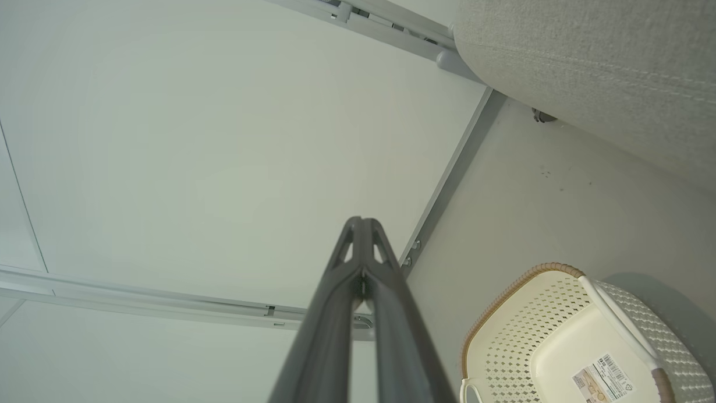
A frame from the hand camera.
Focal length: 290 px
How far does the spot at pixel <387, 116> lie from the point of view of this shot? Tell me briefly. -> Around 0.757 m.
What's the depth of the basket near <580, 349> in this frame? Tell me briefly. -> Close to 0.461 m.
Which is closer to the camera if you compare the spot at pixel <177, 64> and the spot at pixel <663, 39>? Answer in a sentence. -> The spot at pixel <663, 39> is in front.
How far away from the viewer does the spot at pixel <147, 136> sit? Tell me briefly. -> Maybe 0.718 m.
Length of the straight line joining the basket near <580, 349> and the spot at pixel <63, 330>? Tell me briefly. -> approx 1.287 m
